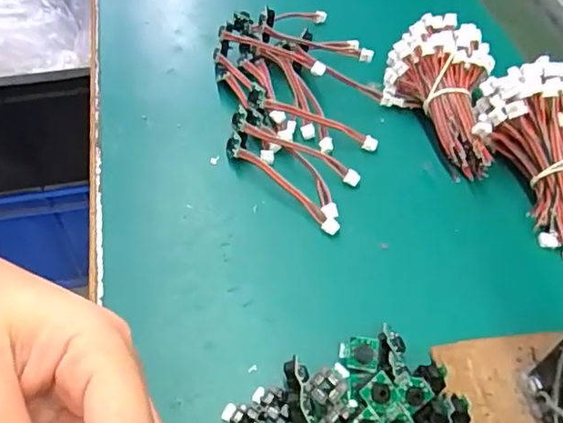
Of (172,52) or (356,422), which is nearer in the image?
(356,422)

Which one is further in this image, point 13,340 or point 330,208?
point 330,208

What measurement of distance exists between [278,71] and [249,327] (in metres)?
0.183

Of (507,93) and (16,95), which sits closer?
(507,93)

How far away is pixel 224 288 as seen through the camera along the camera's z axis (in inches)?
11.95

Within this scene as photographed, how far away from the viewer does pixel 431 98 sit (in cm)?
36.6

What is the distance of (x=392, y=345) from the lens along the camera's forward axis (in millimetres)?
274

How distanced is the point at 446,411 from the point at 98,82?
298 millimetres

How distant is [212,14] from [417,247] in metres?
0.244

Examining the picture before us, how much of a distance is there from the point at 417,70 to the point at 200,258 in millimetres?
181

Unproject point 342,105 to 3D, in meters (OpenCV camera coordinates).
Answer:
(0.040, -0.072, 0.394)

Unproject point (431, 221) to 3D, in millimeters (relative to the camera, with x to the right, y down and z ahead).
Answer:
(85, 5, 343)

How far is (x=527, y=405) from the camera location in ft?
0.897

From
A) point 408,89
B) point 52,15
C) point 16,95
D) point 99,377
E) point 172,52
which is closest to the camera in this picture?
point 99,377

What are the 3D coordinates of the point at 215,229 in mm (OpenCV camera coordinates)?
(-39, 10, 325)

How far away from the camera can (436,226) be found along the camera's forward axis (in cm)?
34.2

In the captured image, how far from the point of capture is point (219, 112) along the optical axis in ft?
1.244

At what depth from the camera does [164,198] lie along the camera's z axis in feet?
1.102

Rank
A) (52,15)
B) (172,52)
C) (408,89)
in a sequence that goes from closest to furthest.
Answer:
(408,89) → (172,52) → (52,15)

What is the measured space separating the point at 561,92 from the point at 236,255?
0.206m

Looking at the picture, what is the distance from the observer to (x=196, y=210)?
1.091ft

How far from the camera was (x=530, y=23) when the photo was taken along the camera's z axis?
1.528 feet

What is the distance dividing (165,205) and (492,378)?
190 mm
